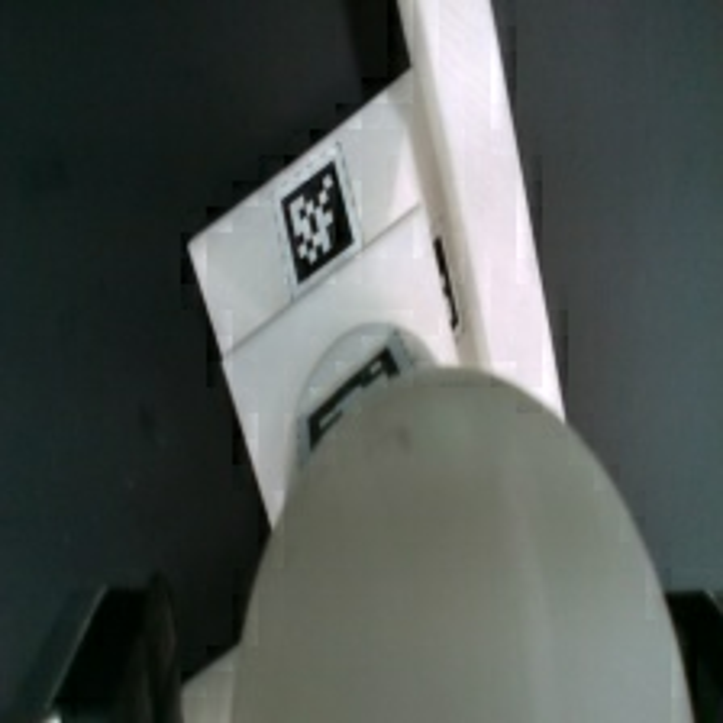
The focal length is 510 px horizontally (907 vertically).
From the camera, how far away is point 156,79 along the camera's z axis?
17.5 centimetres

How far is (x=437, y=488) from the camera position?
0.067 metres

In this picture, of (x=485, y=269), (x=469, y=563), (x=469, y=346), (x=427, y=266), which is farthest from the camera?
(x=469, y=346)

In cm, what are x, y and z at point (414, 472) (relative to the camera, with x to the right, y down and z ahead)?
(0.6, 0.9, 6.8)

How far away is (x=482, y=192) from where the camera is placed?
164mm

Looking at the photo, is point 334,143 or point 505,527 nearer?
point 505,527

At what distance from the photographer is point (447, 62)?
15.7cm

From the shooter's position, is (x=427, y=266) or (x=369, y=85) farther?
(x=369, y=85)

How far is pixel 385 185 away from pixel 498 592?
0.400ft

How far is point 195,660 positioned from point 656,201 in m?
0.211

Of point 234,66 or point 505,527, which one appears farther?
point 234,66

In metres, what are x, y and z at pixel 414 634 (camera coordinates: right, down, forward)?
(0.006, 0.020, 0.063)

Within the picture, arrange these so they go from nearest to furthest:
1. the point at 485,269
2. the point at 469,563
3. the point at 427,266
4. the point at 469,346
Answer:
the point at 469,563 → the point at 427,266 → the point at 485,269 → the point at 469,346

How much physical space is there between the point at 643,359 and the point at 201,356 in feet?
0.579

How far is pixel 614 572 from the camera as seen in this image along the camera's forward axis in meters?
0.066

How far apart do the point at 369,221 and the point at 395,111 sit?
0.079 feet

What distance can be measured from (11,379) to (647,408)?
247mm

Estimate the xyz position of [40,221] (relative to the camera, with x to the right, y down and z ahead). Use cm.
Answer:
(-11.3, -2.6, 17.8)

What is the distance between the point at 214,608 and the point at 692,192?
212mm

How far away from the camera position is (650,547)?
22.4 centimetres

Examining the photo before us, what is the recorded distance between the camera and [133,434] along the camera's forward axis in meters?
0.192

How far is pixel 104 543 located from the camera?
19.7 cm

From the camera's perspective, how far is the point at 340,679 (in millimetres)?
64
